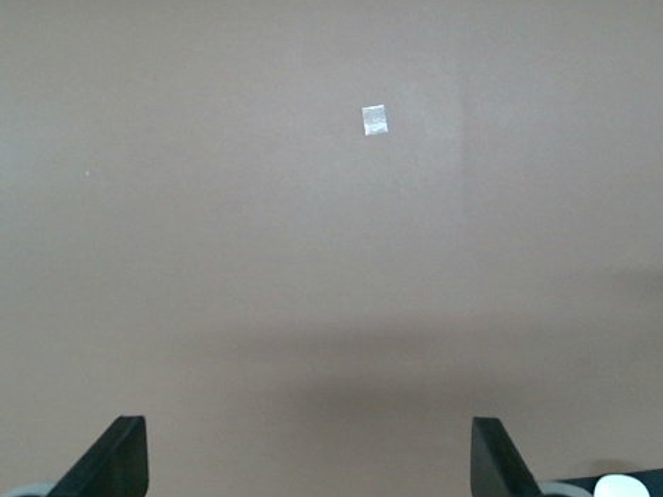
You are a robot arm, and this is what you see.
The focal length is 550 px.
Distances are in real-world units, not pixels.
d(the spot at pixel <143, 147>, the spot at pixel <411, 156>):
294 mm
depth at the spot at pixel <143, 147>:
606 mm
camera-to-spot at pixel <544, 326> distance:
571 mm
the spot at pixel <601, 132> depth from viewpoint:
549 mm
